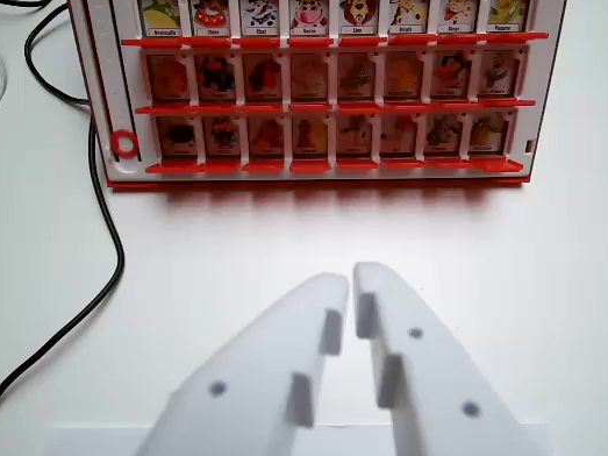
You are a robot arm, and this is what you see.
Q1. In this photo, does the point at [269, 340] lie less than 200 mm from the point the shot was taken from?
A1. yes

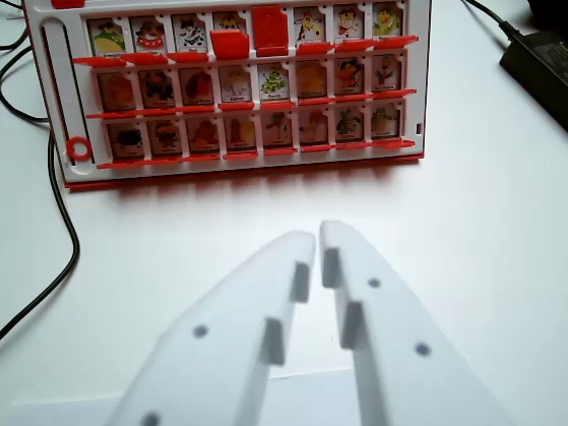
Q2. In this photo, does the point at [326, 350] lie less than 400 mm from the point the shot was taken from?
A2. yes

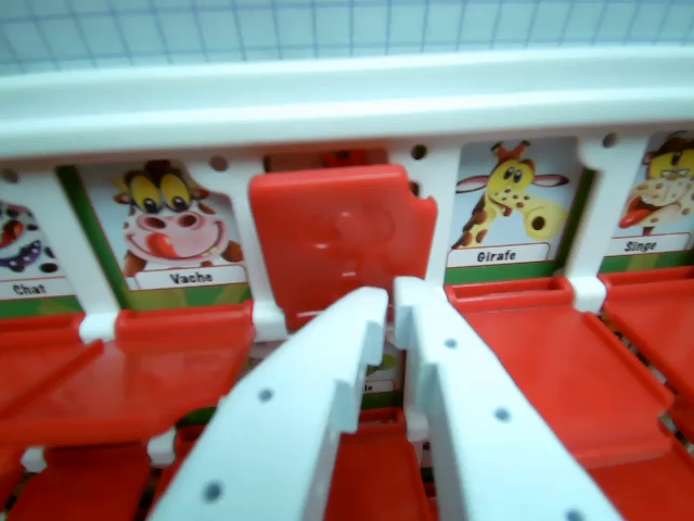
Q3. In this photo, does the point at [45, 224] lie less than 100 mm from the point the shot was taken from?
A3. yes

